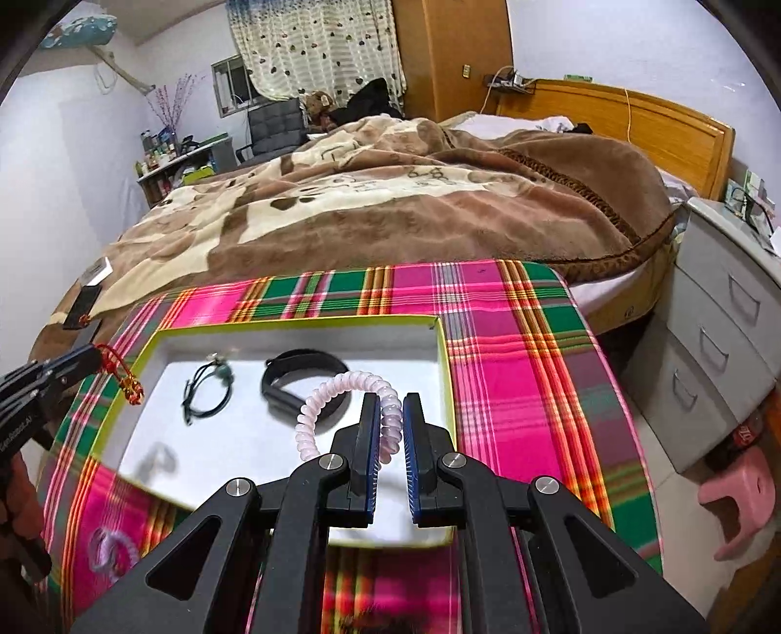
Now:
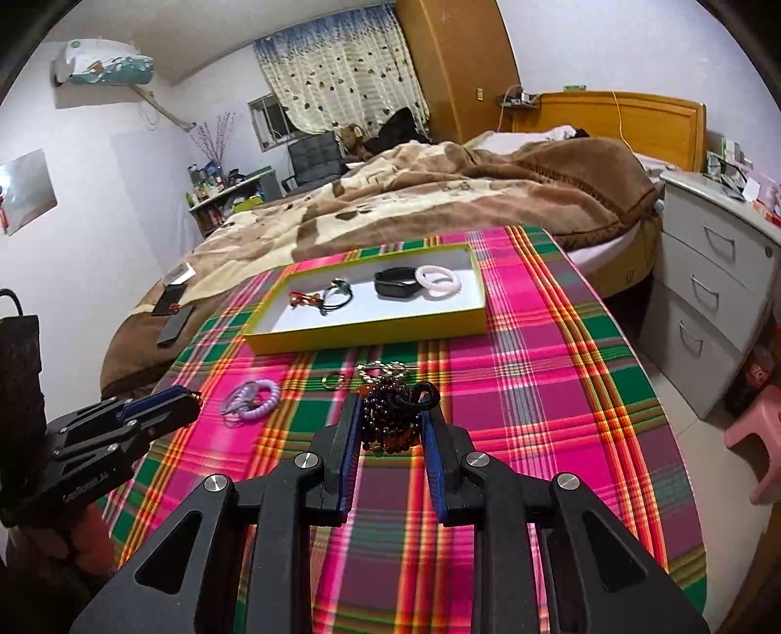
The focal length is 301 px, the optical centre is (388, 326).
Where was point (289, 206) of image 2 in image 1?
[231, 183]
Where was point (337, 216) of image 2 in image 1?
[273, 203]
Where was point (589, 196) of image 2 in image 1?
[597, 209]
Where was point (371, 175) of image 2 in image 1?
[328, 150]
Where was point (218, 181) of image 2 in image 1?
[171, 148]
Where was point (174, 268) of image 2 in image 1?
[92, 264]
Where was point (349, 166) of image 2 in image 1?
[310, 137]
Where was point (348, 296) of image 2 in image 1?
[224, 392]
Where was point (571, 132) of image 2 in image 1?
[568, 125]
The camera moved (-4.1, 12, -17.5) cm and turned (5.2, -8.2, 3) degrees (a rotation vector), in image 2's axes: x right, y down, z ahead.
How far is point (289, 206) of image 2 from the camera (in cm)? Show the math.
Same point in image 1: (231, 183)
Lens distortion: too large to triangulate
Depth by eye ~ 136.2 cm
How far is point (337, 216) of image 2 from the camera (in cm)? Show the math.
Same point in image 1: (273, 203)
Lens distortion: too large to triangulate
Depth by eye ~ 91.8 cm
